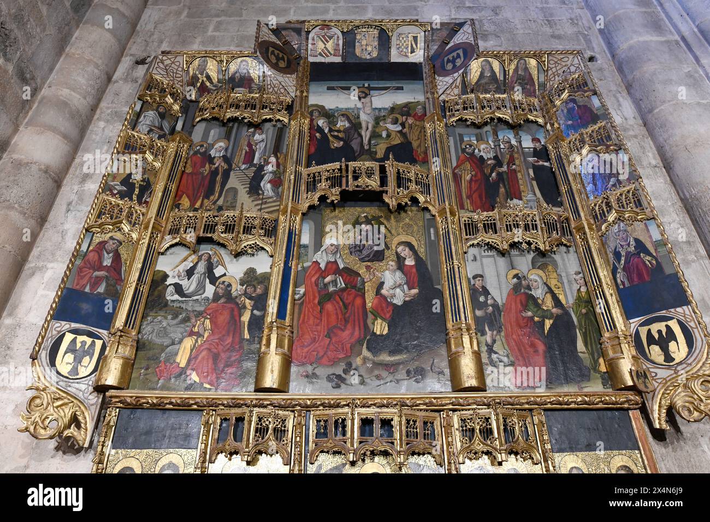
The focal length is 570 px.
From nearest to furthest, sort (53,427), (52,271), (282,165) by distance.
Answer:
(53,427), (52,271), (282,165)

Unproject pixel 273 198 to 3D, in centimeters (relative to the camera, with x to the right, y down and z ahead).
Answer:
(-110, -84, 765)

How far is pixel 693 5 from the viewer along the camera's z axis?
922 centimetres

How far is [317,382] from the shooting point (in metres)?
5.98

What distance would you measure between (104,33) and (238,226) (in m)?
4.52

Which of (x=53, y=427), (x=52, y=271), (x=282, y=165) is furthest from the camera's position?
(x=282, y=165)

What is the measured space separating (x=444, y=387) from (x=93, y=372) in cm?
364

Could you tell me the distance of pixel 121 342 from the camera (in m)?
6.04

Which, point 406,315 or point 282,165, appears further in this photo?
point 282,165

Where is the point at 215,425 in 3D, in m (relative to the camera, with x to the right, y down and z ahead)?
(-1.38, 1.63, 5.60)

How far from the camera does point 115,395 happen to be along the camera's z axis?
18.7 feet

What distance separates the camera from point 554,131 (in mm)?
8320

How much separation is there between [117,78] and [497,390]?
748 cm

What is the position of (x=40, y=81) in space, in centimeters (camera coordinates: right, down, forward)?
(-448, -256, 806)

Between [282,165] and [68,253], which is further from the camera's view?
[282,165]

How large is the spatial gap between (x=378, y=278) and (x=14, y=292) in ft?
13.8

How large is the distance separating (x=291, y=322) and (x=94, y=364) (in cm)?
208

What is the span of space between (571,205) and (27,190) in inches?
269

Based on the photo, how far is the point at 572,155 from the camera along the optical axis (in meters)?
7.94

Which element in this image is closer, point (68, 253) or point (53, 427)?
point (53, 427)

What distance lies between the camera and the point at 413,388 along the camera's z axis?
5922mm

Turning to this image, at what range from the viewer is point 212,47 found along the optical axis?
964 centimetres

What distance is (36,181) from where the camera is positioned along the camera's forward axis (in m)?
7.06
